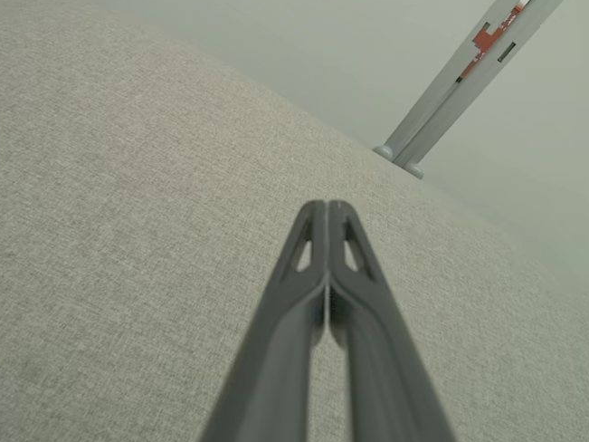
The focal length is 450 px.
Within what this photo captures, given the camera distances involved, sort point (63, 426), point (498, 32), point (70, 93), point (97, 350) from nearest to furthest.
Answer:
point (63, 426) → point (97, 350) → point (70, 93) → point (498, 32)

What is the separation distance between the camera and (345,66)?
0.721m

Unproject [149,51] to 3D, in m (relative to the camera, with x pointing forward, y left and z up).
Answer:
(0.376, 0.124, 0.147)

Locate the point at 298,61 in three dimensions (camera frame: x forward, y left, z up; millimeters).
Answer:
(728, -8, 270)

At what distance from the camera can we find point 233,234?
0.263m

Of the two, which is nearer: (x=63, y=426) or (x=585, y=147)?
(x=63, y=426)

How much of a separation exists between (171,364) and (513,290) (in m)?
0.305

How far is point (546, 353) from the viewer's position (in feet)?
1.093

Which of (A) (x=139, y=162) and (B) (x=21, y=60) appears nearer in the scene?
(A) (x=139, y=162)

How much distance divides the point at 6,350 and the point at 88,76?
0.670 feet

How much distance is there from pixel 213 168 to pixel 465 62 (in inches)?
21.97

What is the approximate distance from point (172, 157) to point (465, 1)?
0.565 m

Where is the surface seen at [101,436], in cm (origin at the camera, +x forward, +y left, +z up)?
(16.9, 7.1, -8.0)

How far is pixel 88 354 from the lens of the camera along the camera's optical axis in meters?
0.185

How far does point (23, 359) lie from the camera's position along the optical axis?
0.173 metres

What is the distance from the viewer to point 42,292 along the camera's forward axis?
192mm

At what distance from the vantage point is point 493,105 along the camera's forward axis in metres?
0.720

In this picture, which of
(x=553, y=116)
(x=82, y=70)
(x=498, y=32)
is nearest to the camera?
(x=82, y=70)

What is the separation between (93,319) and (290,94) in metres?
0.634

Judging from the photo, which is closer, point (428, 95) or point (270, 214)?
point (270, 214)

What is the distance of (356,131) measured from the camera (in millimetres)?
788

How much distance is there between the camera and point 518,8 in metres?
0.631

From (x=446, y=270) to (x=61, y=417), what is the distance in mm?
275
